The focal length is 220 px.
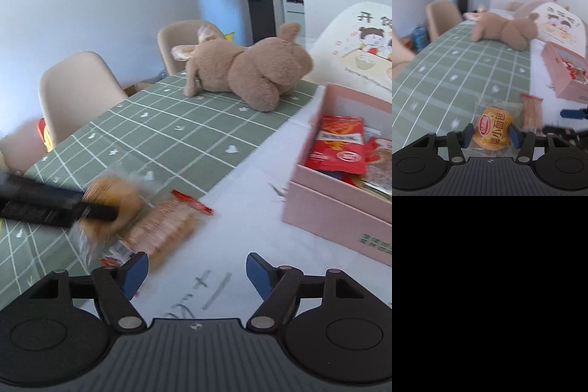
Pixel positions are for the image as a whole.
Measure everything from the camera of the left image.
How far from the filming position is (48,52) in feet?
3.815

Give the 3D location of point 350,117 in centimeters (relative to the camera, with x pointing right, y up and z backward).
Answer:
(20.5, 10.6, -23.4)

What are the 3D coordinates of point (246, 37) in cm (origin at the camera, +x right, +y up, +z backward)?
(70.6, 222.3, -251.8)

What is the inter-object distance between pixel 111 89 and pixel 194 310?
1123mm

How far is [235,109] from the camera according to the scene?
0.337 m

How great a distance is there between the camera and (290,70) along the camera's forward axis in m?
0.257

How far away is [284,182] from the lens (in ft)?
0.736

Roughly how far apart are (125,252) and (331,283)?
0.179 meters

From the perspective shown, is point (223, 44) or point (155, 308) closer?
point (155, 308)

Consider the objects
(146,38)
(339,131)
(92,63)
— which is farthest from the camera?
(146,38)

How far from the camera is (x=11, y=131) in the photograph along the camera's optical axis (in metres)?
1.232

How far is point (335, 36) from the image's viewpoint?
299 mm

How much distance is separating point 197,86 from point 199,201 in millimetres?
256

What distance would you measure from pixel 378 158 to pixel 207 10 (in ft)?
8.858

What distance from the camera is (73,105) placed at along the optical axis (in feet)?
3.055

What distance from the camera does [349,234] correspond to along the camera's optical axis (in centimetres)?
14.8

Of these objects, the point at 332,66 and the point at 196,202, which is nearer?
the point at 196,202
